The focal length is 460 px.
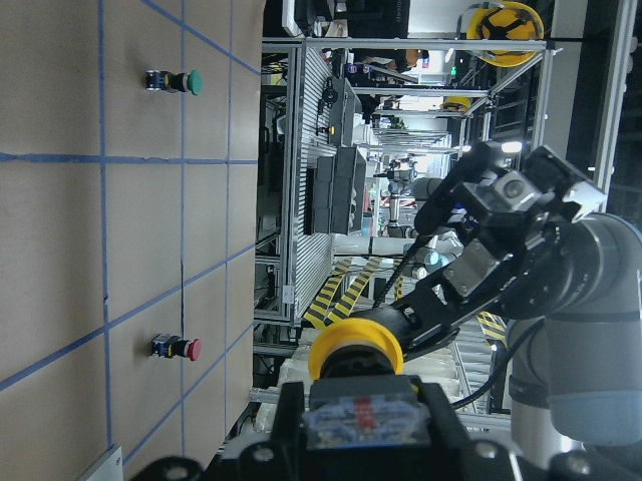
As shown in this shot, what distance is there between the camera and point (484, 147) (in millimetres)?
338

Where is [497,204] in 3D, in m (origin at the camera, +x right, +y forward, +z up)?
(0.105, 0.285, 0.021)

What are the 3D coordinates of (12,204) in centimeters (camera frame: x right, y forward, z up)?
(-33.2, 49.0, 3.7)

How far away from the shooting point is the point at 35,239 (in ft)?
1.725

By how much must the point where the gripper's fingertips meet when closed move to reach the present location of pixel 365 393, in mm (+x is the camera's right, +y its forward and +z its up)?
(0, -24, 13)

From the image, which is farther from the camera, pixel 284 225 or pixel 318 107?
pixel 318 107

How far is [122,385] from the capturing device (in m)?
0.727

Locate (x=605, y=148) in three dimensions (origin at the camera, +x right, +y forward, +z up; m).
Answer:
(0.698, 1.154, 0.227)

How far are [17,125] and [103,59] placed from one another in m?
0.179

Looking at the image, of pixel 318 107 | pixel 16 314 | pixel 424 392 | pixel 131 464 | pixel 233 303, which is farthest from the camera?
pixel 318 107

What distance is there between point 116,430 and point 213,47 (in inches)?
29.12

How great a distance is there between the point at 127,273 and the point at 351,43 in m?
1.293

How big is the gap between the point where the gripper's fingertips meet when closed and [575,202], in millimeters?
199

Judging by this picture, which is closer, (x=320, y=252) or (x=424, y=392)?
(x=424, y=392)

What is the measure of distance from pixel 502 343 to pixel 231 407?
2.966 feet

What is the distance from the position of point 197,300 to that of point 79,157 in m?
0.459

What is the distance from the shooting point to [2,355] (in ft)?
1.616

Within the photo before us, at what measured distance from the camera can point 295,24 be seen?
5.462 feet

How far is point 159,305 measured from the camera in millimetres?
824

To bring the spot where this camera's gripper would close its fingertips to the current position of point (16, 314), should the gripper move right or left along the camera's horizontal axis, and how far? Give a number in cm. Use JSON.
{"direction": "left", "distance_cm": 35.0}

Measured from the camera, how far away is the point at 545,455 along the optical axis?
48.2 centimetres

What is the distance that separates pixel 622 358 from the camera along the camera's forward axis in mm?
364

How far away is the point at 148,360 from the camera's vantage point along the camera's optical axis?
2.636 ft

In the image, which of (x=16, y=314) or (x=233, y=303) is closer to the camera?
(x=16, y=314)

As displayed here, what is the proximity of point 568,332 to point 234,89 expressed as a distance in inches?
36.50

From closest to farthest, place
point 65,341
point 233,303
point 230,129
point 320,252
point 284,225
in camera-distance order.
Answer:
point 65,341 < point 230,129 < point 233,303 < point 284,225 < point 320,252

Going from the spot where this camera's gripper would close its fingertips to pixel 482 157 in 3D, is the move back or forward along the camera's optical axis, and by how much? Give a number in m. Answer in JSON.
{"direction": "forward", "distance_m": 0.176}
